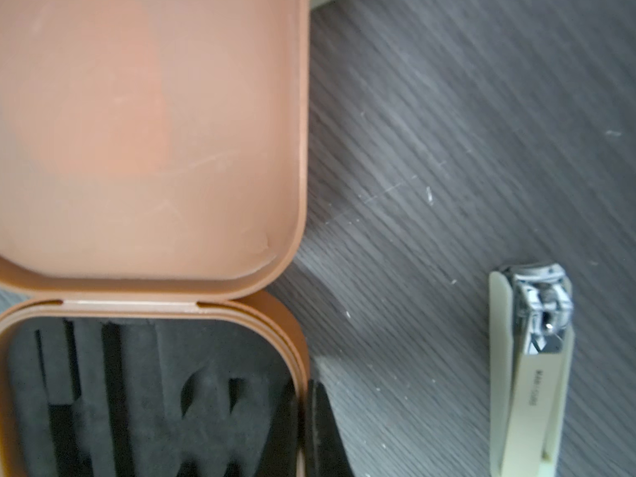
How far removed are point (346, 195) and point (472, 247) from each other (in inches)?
1.82

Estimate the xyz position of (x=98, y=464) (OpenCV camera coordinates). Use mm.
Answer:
(-77, 74, 95)

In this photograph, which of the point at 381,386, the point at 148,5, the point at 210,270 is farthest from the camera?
the point at 381,386

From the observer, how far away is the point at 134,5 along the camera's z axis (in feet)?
0.213

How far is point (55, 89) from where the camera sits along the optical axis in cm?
6.9

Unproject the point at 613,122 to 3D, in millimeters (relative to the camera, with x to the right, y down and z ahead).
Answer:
(91, -33, 88)

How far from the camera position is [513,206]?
0.308ft

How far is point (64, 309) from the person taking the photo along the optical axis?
81 millimetres

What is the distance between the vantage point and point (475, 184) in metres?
0.093

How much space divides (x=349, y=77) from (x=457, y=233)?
60mm

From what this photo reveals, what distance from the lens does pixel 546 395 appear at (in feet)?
0.301

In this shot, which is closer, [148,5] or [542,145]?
[148,5]

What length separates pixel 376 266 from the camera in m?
0.101

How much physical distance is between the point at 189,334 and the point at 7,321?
53 millimetres

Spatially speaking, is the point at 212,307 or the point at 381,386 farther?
the point at 381,386

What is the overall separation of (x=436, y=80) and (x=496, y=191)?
0.039 m

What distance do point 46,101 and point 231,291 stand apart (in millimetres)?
67

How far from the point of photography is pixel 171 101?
70 mm

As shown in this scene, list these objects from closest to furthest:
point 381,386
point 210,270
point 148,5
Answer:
point 148,5 → point 210,270 → point 381,386

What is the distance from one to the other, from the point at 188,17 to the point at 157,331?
8.3 centimetres

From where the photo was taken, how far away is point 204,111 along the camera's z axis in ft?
0.234

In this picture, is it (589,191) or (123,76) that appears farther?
(589,191)

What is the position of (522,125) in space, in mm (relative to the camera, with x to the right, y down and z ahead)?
(64, -33, 89)
